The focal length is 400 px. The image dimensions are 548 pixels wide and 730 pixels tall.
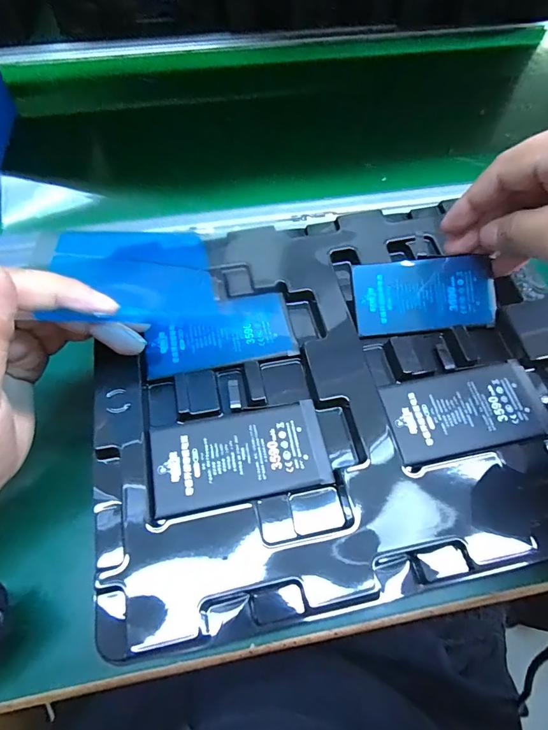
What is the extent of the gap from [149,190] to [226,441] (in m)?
0.485

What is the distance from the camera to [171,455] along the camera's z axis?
0.642 feet

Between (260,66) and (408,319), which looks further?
(260,66)

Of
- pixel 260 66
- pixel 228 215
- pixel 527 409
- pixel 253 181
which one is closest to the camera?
pixel 527 409

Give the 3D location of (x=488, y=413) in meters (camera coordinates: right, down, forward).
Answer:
(0.115, 0.026, 0.214)

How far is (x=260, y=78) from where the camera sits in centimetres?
56.4

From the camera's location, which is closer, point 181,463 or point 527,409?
point 181,463

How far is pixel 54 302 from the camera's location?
17.4cm

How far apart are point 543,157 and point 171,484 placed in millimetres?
222

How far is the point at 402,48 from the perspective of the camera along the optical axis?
59.1cm

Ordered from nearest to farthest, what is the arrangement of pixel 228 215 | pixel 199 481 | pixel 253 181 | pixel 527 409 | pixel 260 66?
pixel 199 481
pixel 527 409
pixel 228 215
pixel 260 66
pixel 253 181

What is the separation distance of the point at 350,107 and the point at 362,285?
0.542m

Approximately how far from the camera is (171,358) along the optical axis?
0.223 m

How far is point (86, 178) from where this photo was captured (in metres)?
0.488

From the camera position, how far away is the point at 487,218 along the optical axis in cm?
22.0

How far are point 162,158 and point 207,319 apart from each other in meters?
0.417

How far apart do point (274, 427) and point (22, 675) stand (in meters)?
0.182

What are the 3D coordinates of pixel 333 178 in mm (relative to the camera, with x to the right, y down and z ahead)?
(105, -330, 701)

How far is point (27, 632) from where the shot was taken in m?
0.213

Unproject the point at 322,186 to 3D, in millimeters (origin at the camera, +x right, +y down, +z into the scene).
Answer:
(86, -316, 703)

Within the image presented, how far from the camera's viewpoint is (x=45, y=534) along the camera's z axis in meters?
0.240

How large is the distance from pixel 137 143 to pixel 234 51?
7.35 inches

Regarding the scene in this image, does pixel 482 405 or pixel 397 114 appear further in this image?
pixel 397 114
